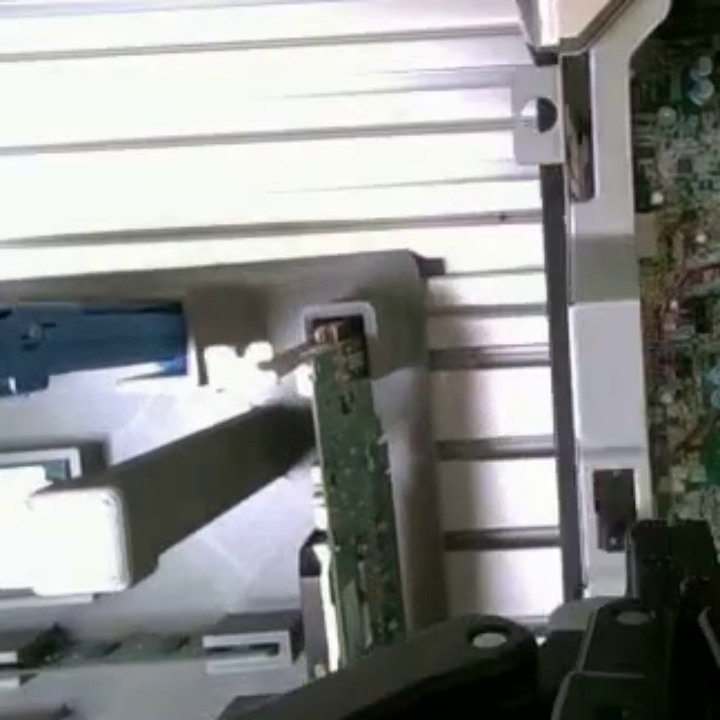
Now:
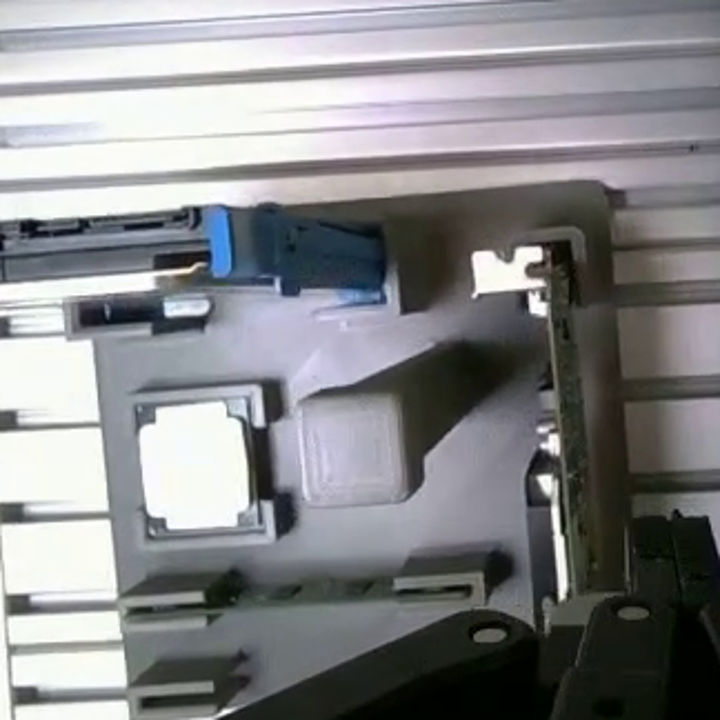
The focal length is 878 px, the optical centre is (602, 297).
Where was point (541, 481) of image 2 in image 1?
[316, 551]
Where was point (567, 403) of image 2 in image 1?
[341, 476]
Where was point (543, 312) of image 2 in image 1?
[309, 392]
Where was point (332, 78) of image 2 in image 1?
[154, 150]
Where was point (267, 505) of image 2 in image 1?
hidden
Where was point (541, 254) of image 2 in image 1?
[270, 351]
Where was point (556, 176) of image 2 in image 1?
[369, 245]
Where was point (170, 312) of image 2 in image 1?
out of view
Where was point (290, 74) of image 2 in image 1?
[113, 145]
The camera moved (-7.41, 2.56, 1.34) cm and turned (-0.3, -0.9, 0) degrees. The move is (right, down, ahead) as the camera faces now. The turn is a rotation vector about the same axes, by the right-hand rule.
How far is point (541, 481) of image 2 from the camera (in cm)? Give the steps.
Same point in image 1: (316, 551)
Lens distortion: small
Corrected for the turn = (316, 551) rotated by (0.3, 0.9, 0) degrees = (332, 545)
Disparity in x = 332 − 541 = -209 px
Pixels from centre = 332 − 602 = -270 px
Depth = (focal length × move right − pixels from centre × move ahead) / disparity = (878 × (-7.41) − (-270) × 1.34) / (-209) = (-6505.98 − (-361.8)) / (-209) = -6144.18 / (-209) = 29.4 cm
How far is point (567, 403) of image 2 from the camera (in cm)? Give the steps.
Same point in image 1: (341, 476)
Lens distortion: small
Corrected for the turn = (341, 476) rotated by (0.3, 0.9, 0) degrees = (356, 470)
Disparity in x = 356 − 567 = -211 px
Pixels from centre = 356 − 602 = -246 px
Depth = (focal length × move right − pixels from centre × move ahead) / disparity = (878 × (-7.41) − (-246) × 1.34) / (-211) = (-6505.98 − (-329.64)) / (-211) = -6176.34 / (-211) = 29.3 cm
